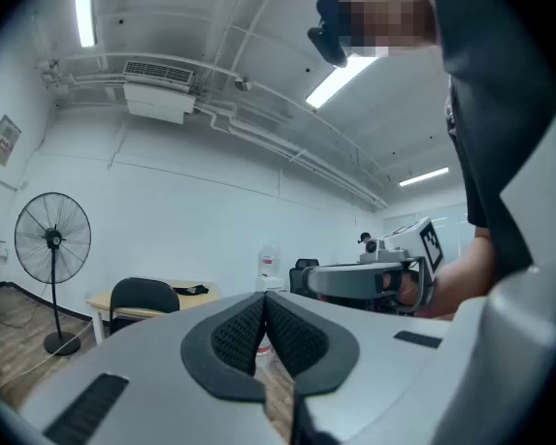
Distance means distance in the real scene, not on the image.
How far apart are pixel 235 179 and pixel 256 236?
983 millimetres

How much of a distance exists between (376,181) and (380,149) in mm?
1128

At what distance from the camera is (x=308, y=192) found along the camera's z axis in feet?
10.310

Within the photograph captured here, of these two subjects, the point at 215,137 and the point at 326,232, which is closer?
the point at 215,137

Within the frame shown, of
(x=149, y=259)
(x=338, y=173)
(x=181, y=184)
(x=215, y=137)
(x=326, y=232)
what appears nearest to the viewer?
(x=149, y=259)

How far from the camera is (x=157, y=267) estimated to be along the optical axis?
4.822 feet

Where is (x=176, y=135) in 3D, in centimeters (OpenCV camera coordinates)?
(-160.2, -142.0, 182.4)

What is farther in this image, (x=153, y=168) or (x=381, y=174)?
(x=381, y=174)

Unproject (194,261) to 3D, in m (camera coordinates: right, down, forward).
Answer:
(-1.114, 0.524, 1.746)

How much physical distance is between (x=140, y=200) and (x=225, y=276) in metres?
1.599

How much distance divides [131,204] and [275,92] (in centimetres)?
235.7

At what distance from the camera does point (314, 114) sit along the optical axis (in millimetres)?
1802

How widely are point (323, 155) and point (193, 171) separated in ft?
8.992

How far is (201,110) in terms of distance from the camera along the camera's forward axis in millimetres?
1531

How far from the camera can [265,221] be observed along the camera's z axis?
2439mm

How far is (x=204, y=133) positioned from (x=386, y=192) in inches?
229.24

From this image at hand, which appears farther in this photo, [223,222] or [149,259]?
[223,222]

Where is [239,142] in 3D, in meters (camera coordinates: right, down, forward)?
(-0.690, -1.483, 2.429)

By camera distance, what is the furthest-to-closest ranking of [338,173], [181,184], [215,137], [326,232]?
1. [326,232]
2. [338,173]
3. [215,137]
4. [181,184]

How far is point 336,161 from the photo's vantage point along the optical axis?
3395 mm

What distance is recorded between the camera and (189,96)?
1325 millimetres

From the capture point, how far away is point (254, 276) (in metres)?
2.177

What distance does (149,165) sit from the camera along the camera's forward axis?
1.572 meters
